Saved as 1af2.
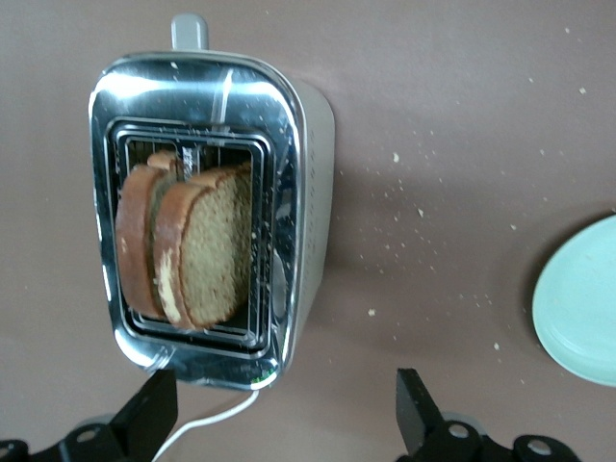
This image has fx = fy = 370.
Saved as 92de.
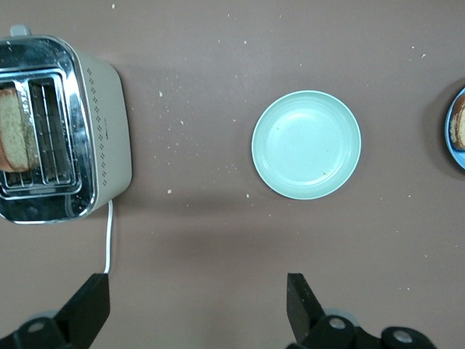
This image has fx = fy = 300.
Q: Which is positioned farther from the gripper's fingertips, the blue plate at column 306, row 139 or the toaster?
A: blue plate
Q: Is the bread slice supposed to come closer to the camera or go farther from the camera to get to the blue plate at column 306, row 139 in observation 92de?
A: farther
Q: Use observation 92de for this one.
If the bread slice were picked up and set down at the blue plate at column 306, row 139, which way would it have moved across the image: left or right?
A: right
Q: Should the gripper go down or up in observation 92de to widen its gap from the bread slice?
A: down
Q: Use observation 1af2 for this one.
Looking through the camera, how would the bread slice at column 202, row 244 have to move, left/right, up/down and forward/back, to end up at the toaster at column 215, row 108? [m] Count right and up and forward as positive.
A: 0.009, 0.084, -0.005
